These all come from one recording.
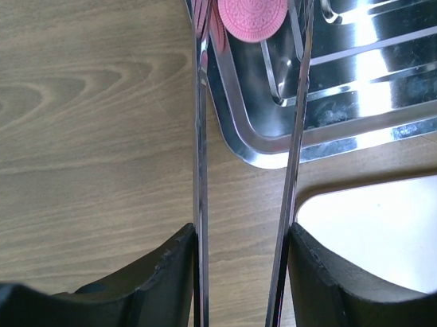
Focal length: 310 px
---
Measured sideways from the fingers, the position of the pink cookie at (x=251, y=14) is 0.7 cm right.
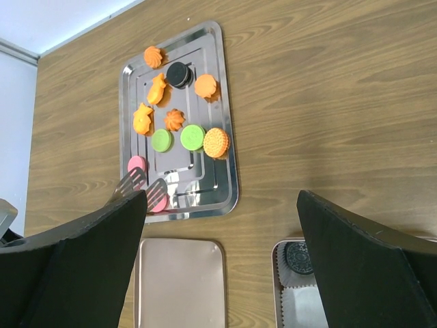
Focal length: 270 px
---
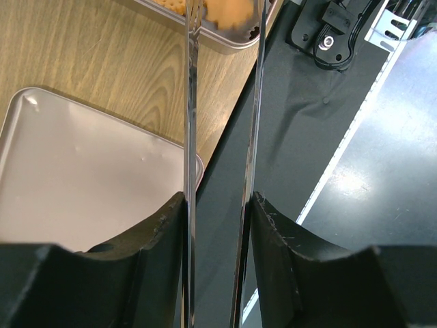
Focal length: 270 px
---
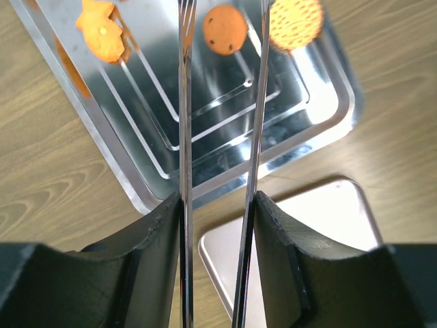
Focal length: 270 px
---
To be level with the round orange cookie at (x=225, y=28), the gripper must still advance 18.2 cm.
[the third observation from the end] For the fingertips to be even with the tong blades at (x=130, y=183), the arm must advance 22.8 cm.
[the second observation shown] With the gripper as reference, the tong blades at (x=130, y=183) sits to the left.
